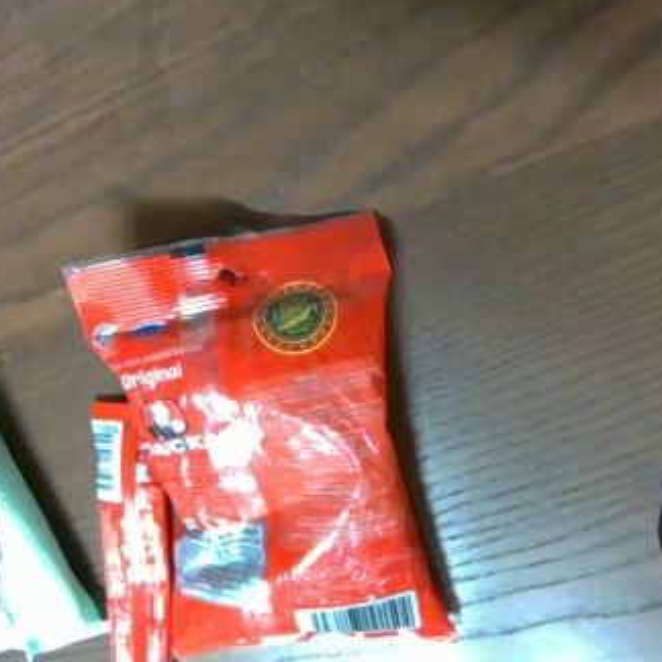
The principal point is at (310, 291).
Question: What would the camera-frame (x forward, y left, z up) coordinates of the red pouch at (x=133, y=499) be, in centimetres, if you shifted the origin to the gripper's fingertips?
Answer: (17.5, 7.2, -5.0)

